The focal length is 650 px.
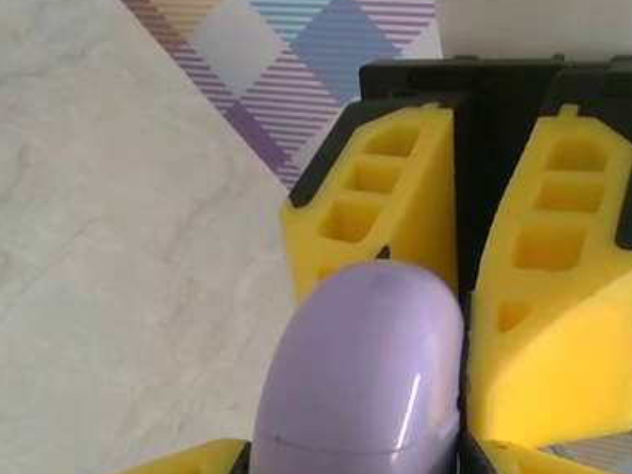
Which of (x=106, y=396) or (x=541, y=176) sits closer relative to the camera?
(x=541, y=176)

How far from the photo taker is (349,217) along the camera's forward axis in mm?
121

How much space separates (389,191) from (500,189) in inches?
1.62

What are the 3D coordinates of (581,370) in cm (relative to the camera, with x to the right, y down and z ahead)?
(4.0, 2.0, 9.5)

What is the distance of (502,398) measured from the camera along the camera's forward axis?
9.2cm

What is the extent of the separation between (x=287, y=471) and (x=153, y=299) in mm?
408

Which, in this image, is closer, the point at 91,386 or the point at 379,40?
the point at 91,386

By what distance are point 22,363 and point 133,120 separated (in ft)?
0.859

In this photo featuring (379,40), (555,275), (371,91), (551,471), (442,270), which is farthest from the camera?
(379,40)

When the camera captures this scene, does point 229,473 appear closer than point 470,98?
Yes

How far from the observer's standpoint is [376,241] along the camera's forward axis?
0.111m

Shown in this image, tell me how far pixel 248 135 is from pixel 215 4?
14.8 centimetres

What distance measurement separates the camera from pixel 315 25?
2.255 ft

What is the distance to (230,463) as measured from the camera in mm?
80

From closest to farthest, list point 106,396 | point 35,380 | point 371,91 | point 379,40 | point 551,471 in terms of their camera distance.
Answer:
point 551,471
point 371,91
point 35,380
point 106,396
point 379,40

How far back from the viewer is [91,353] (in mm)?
407

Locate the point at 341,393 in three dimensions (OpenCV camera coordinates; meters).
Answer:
(0.003, 0.018, 0.077)

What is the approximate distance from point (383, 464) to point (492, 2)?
0.111 metres

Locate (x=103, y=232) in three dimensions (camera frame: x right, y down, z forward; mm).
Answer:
(-151, -3, 472)

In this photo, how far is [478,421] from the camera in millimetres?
92

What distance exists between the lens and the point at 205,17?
28.59 inches

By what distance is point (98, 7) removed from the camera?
63.3cm

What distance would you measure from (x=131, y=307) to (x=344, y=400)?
0.396 metres
